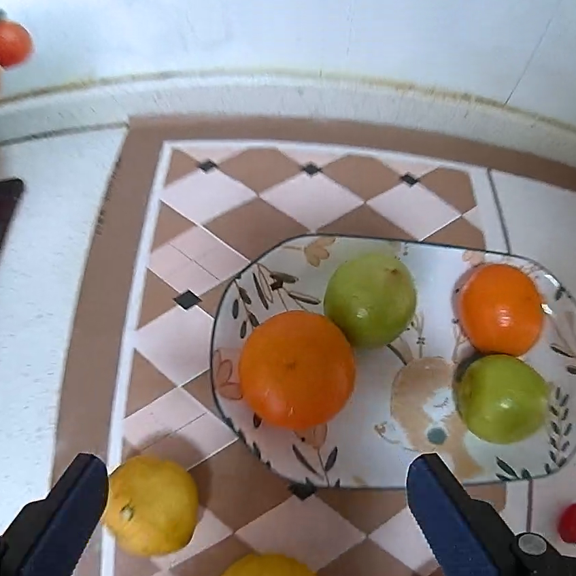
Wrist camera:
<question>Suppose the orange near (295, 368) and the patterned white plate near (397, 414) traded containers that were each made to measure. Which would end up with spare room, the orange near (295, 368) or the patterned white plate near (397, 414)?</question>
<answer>the orange</answer>
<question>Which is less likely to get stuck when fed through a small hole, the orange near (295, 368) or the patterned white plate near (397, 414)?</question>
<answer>the orange</answer>
